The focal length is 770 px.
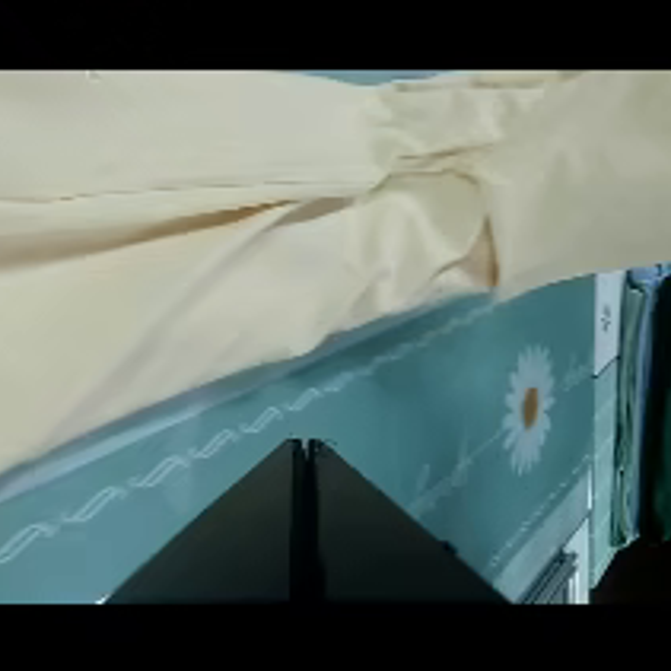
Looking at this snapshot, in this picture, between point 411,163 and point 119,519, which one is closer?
point 119,519

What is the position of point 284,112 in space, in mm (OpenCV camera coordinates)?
(-25, -111, 383)

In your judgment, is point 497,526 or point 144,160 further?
point 497,526

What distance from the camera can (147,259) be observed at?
12.48 inches

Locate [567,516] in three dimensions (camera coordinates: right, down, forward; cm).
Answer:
(23.8, 18.6, 78.6)

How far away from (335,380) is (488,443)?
0.735ft

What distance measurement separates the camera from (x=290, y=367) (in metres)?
0.401

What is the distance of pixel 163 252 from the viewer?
0.324 meters

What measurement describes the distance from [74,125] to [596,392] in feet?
2.230

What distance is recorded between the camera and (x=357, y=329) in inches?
17.68

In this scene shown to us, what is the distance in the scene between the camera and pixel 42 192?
277 mm

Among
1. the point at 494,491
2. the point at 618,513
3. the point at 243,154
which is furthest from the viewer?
the point at 618,513

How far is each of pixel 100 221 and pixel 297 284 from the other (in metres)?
0.120

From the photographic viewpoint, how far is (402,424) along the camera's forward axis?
0.500 metres

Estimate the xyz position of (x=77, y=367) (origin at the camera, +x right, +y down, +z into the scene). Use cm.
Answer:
(-9.9, 1.2, 29.3)

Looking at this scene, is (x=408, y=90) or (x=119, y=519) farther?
(x=408, y=90)

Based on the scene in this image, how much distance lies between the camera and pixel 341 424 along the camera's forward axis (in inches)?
17.43

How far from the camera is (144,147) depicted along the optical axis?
1.030 feet

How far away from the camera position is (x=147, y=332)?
31.7cm

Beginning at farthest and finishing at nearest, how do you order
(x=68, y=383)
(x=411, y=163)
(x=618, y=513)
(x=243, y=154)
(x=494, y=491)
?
(x=618, y=513)
(x=494, y=491)
(x=411, y=163)
(x=243, y=154)
(x=68, y=383)

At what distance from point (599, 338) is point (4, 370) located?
27.06 inches

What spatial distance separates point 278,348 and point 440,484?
218 millimetres

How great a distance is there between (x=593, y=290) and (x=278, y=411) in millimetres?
507
